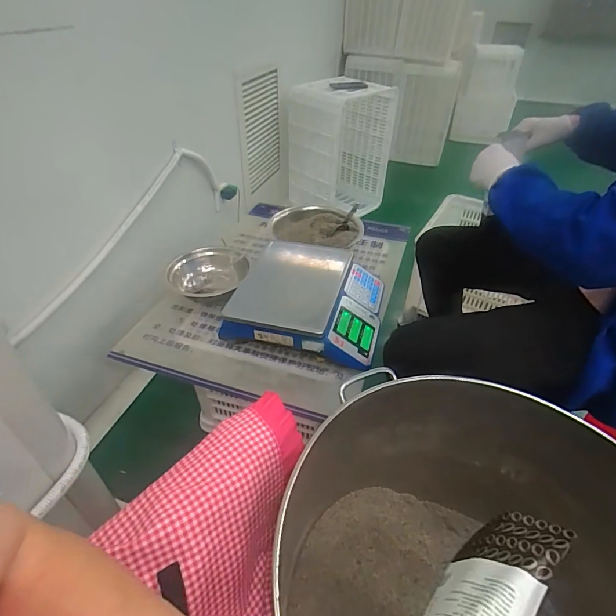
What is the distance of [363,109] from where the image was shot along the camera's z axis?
2094 millimetres

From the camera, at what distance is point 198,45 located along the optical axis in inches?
28.09

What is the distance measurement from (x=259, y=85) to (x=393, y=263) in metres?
1.084

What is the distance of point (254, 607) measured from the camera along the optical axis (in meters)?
0.523

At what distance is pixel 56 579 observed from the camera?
11.55 inches

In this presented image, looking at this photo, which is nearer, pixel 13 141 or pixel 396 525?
pixel 13 141

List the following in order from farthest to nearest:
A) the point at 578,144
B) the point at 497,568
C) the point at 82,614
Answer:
the point at 578,144
the point at 497,568
the point at 82,614

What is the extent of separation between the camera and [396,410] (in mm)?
641

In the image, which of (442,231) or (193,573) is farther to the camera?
(442,231)

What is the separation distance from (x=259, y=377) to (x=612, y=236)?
0.634 meters

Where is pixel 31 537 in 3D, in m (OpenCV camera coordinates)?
(-0.215, 0.178, 0.302)

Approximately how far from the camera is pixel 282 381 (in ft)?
2.658

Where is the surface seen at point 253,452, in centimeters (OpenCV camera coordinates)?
(-7.4, 19.4, 52.5)

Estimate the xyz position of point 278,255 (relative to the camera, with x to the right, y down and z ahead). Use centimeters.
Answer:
(-7.7, -13.5, 100.3)

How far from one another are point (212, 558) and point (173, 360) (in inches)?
18.55

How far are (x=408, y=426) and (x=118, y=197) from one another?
82.5cm

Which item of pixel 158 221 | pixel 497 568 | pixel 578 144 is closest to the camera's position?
pixel 497 568

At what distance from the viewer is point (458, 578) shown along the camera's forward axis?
34.2 cm

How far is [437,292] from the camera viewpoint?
1.081m

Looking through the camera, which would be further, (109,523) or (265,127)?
(265,127)

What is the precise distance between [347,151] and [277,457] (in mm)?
2113

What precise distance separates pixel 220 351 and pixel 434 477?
0.532m

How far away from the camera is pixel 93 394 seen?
1.122 m
